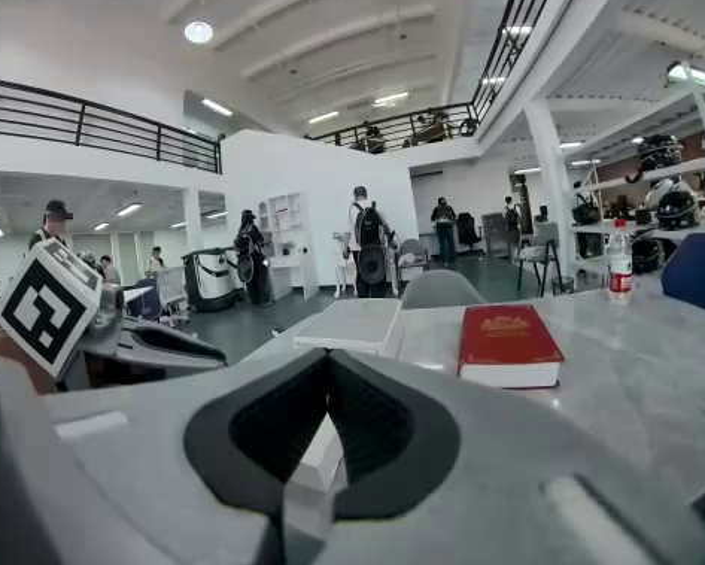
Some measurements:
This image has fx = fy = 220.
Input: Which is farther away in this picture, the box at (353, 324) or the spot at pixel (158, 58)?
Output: The spot at pixel (158, 58), I'd say.
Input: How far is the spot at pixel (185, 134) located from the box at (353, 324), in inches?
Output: Around 202.3 in.
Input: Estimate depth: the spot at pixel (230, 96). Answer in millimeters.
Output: I'd estimate 3820 mm.
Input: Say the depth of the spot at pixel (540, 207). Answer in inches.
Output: Roughly 172.5 in from the viewpoint.
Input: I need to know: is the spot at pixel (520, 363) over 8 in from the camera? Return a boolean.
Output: true
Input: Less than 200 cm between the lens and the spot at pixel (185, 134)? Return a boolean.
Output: false
